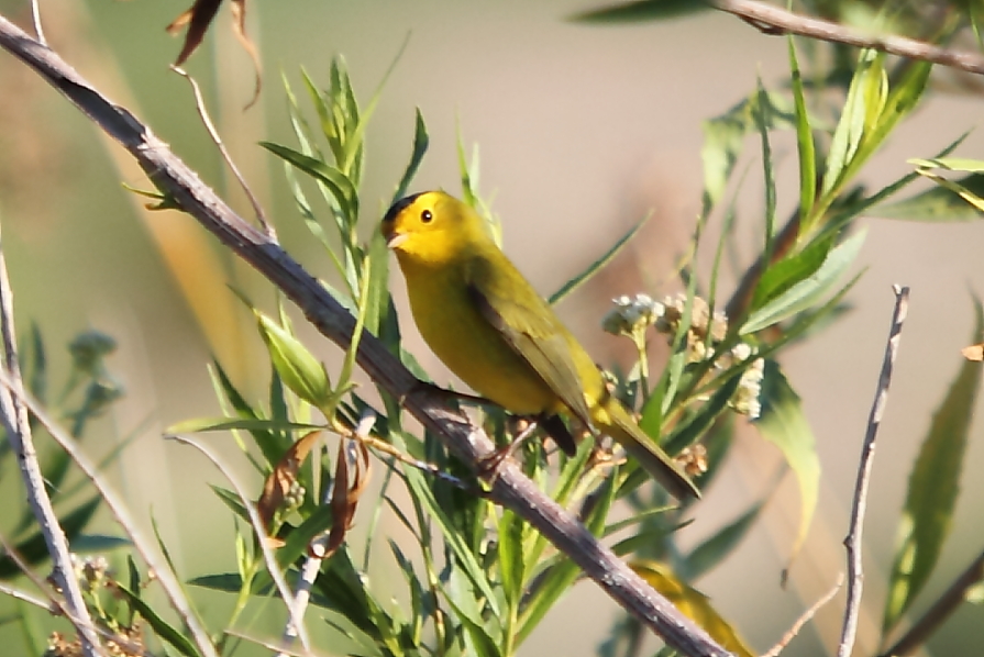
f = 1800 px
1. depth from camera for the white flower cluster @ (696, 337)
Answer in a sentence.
The estimated depth of the white flower cluster @ (696, 337) from the camera is 416 mm.
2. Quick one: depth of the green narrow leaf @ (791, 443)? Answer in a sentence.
The scene depth at the green narrow leaf @ (791, 443) is 421 mm.
